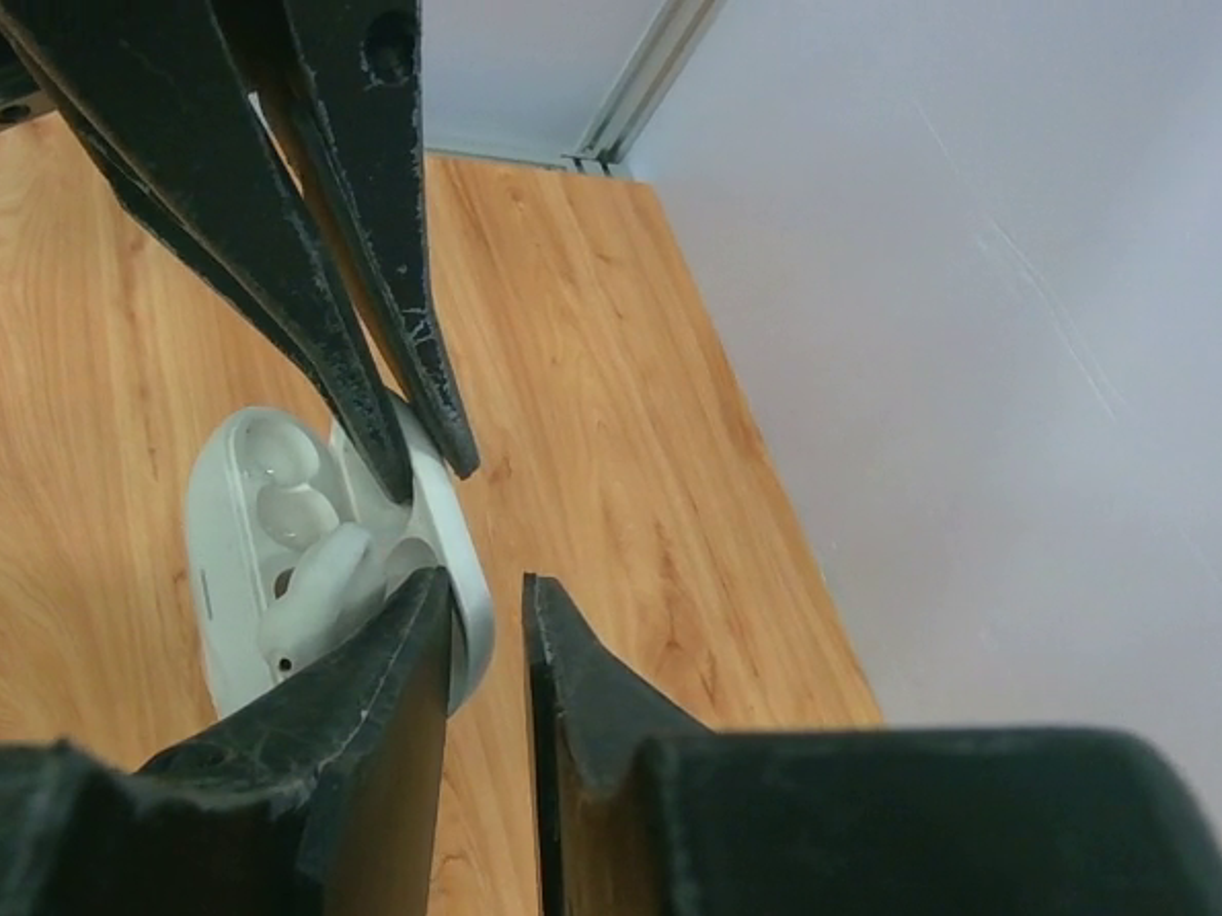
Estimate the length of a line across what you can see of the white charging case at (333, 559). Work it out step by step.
True size ≈ 5.1 cm
Endpoints: (190, 562), (478, 557)
Size in pixels = √((478 - 190)² + (562 - 557)²) = 288 px
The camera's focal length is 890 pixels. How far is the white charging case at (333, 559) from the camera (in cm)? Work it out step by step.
Distance from the camera = focal length × true size / size in pixels = 890 × 5.1 / 288 = 15.8 cm
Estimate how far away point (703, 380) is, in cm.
71.1
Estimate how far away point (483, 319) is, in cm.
64.4
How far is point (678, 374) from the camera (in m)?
0.702
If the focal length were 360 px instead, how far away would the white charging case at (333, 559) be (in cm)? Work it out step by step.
Distance from the camera = focal length × true size / size in pixels = 360 × 5.1 / 288 = 6.4 cm
